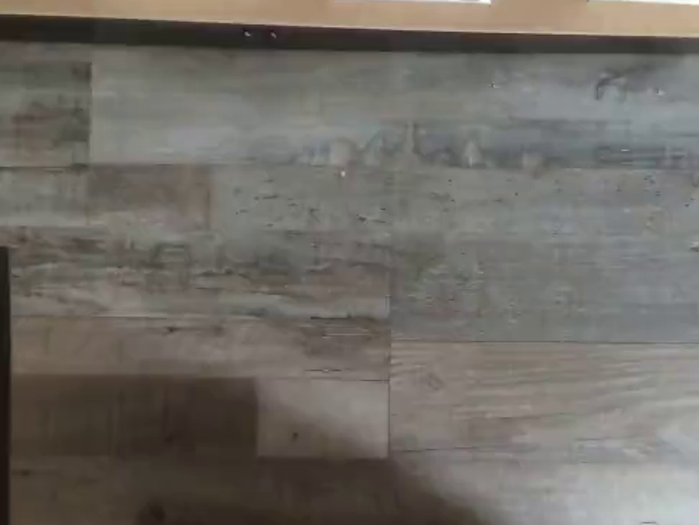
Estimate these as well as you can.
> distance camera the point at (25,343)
Somewhere near 28 inches.
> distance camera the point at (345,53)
Somewhere near 28 inches.
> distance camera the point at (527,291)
Somewhere near 28 inches.
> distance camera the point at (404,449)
Somewhere near 28 inches.
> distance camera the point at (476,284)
Somewhere near 28 inches.
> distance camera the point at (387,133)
Somewhere near 28 inches.
